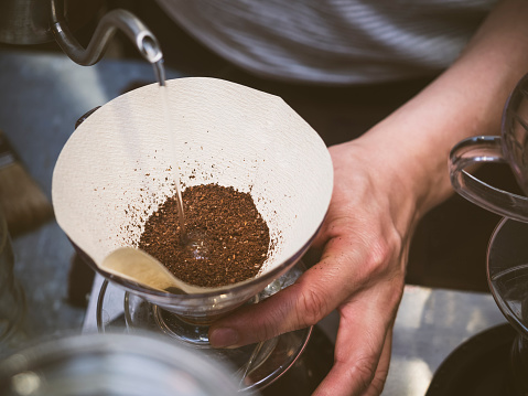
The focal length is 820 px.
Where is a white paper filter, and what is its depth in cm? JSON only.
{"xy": [200, 153], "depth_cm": 37.1}
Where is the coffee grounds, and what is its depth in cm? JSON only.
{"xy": [208, 236], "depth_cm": 35.3}
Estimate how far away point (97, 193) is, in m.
0.340
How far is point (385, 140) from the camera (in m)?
0.431
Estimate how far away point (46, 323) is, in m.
0.455
